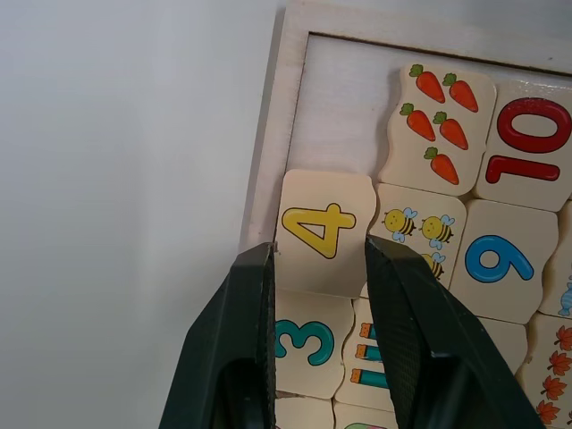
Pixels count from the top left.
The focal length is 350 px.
Question: Distance of the puzzle board at [273, 134] from the lens? Answer in a sentence.
Answer: The puzzle board at [273, 134] is at a depth of 11.0 cm.

Question: Please give distance of point [281, 171] from point [135, 305]. Answer in a sentence.
Answer: A string stretched from point [281, 171] to point [135, 305] would measure 6.9 cm.

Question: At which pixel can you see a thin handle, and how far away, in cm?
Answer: I don't see any thin handle in this image.

Question: What depth does the camera see point [515, 350] at? Answer in a sentence.
Answer: The z-distance from the camera to point [515, 350] is 11.0 cm.

